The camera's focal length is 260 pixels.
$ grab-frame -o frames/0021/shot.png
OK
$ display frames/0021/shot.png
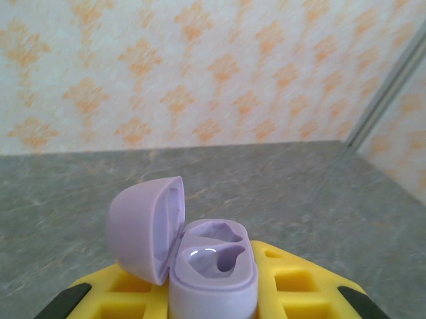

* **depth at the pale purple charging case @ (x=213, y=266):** 3 inches
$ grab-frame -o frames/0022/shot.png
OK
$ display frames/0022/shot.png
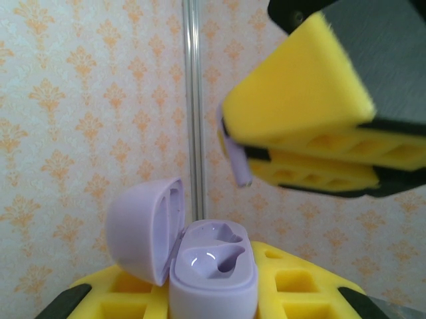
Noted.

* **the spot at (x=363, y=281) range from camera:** 26 inches
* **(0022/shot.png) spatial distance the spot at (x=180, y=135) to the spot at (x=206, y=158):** 4 inches
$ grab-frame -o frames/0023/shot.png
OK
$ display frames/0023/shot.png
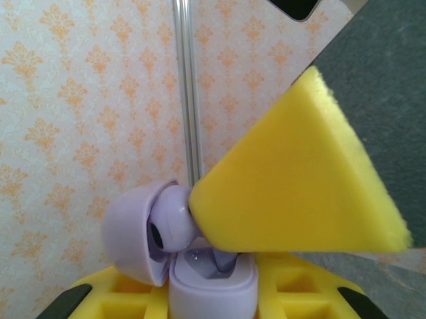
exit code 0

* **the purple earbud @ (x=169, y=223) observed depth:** 2 inches
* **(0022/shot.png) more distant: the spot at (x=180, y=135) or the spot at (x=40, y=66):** the spot at (x=180, y=135)
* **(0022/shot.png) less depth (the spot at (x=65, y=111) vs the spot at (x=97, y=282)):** the spot at (x=97, y=282)
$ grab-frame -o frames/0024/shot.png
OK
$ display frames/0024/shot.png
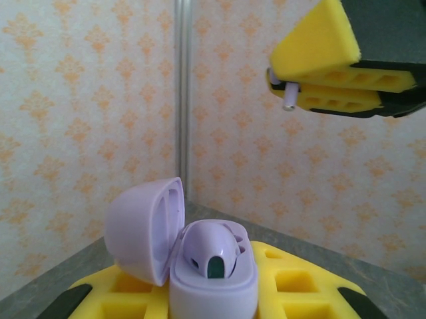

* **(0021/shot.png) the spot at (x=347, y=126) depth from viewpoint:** 28 inches
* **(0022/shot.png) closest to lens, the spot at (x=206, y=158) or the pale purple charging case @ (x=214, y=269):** the pale purple charging case @ (x=214, y=269)
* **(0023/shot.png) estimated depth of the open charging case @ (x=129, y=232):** 2 inches
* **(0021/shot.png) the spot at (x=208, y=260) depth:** 3 inches
